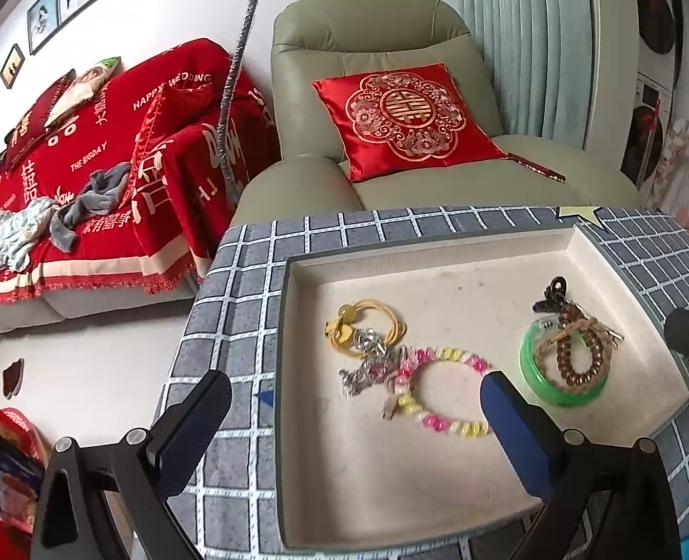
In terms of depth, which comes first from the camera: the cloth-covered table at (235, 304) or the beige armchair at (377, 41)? The cloth-covered table.
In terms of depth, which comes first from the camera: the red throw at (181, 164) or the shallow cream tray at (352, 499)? The shallow cream tray.
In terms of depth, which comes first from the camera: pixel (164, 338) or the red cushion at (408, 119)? The red cushion at (408, 119).
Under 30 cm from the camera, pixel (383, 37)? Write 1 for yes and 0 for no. 0
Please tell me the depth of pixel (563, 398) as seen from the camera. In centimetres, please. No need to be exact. 14 cm.
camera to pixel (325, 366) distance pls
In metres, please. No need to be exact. 0.20 m.
